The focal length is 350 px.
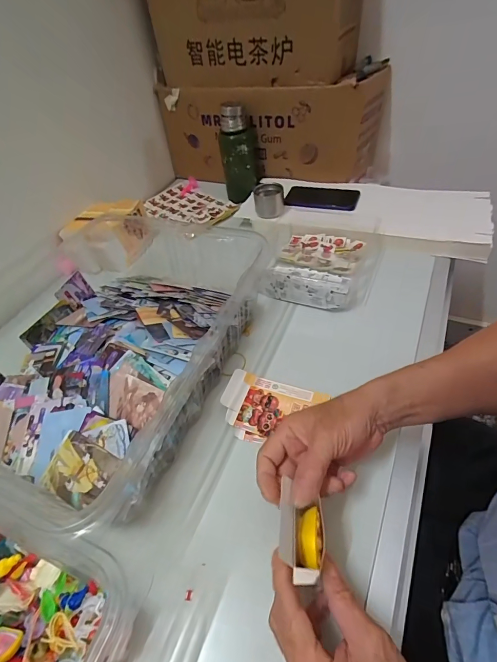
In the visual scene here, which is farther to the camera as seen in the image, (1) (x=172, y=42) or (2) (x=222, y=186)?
(2) (x=222, y=186)

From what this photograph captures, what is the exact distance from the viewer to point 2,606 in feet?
1.104

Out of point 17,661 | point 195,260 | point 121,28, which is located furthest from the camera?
point 121,28

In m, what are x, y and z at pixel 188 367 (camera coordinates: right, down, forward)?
(-0.075, 0.046, 0.430)

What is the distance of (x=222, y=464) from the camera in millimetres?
428

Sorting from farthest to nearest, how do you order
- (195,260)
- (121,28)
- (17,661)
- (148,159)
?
(148,159) > (121,28) > (195,260) > (17,661)

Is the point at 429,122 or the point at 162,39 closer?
the point at 162,39

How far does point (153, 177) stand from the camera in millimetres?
1036

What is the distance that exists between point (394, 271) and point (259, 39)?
1.864ft

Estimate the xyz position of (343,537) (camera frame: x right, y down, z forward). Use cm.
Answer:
(9.9, 21.7, 36.3)

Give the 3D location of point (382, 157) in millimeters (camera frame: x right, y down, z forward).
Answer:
(435, -567, 1147)

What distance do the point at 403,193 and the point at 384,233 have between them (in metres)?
0.205

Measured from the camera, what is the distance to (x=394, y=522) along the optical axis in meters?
0.394

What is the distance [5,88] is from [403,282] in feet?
3.230

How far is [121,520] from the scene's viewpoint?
36.0 cm

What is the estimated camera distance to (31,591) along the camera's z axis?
34.9cm

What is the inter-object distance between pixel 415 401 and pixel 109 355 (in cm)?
36.7

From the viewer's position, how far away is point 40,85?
0.823 meters

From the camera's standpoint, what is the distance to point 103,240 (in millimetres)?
721

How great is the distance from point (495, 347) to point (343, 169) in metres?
0.758

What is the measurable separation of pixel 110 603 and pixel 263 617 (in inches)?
6.20

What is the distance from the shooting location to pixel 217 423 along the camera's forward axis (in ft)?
1.503

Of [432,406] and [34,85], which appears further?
[34,85]
